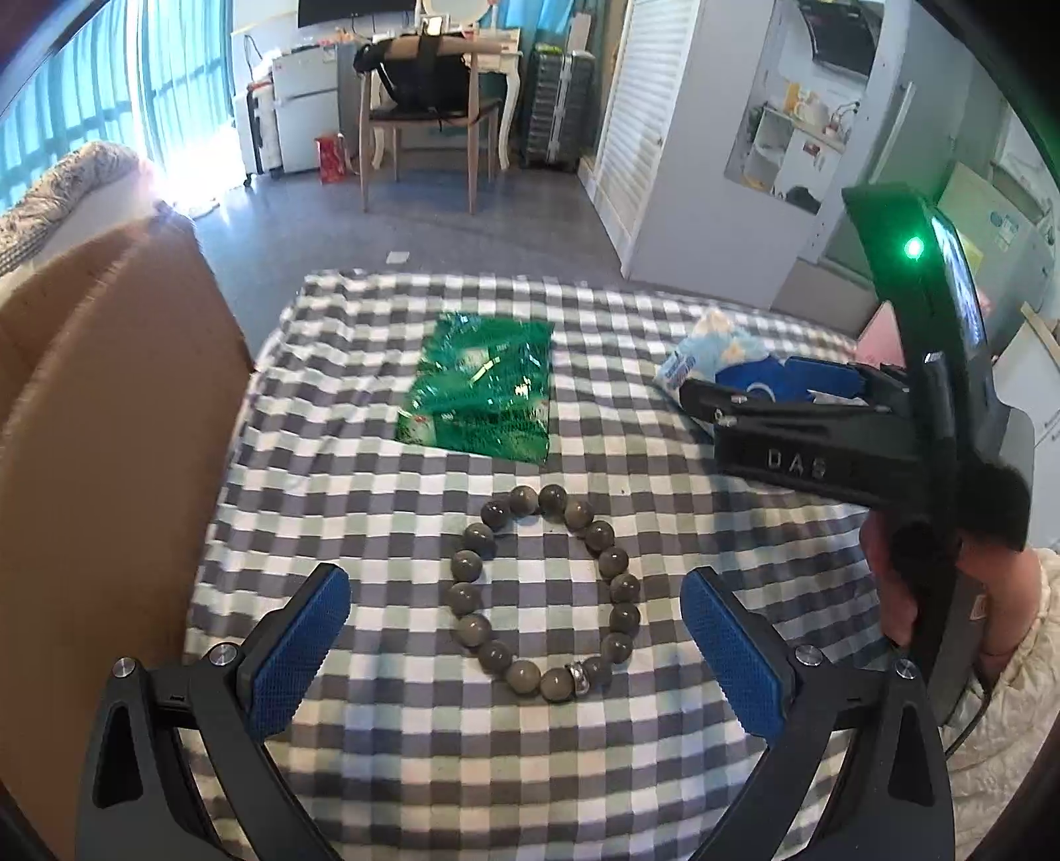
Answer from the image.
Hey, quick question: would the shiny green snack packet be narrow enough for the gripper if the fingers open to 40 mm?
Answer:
no
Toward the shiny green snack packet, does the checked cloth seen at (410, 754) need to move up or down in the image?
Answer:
up
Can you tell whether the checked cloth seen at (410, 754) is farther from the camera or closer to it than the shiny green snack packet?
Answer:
closer
